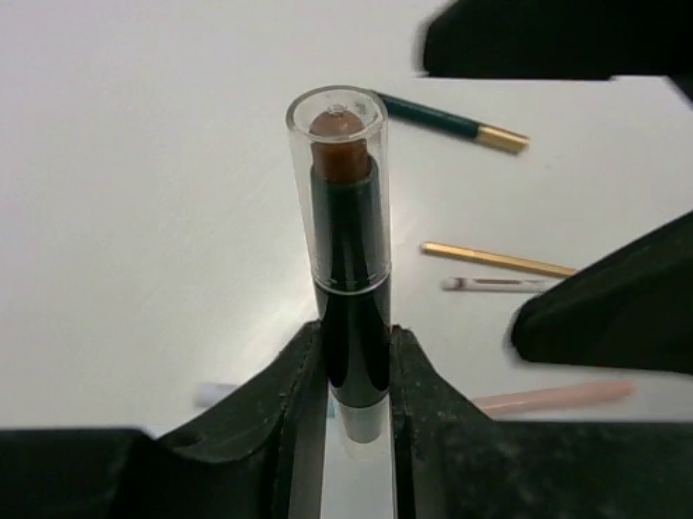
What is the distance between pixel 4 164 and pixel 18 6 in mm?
118

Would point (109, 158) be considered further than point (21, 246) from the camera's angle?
Yes

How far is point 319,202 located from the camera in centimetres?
10.0

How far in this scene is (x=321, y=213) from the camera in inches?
4.02

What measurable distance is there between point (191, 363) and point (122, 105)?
17.9cm

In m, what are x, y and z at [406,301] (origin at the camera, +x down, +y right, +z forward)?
(0.028, 0.041, 0.368)

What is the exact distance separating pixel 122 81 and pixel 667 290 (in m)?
0.384

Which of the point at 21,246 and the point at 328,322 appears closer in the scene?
the point at 328,322

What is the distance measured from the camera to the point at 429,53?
15.1 centimetres

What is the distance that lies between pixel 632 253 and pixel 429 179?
1.078ft

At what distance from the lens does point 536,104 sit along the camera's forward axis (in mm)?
446

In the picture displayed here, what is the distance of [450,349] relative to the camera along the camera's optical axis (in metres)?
0.363

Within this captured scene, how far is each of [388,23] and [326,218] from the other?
389mm

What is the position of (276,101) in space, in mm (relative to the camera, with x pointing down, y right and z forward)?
(-113, -50, 399)

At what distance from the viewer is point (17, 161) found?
1.149ft

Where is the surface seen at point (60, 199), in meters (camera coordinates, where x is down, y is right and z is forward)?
(-0.037, -0.174, 0.348)

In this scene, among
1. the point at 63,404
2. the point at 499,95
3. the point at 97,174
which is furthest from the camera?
the point at 499,95

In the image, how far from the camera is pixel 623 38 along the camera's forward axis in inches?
5.99

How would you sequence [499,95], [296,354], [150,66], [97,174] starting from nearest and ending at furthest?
[296,354] < [97,174] < [150,66] < [499,95]

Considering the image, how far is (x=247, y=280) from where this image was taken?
353 mm

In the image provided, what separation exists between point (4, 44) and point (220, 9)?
5.63 inches

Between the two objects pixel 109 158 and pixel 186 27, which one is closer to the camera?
pixel 109 158

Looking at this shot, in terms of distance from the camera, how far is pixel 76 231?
0.343 metres
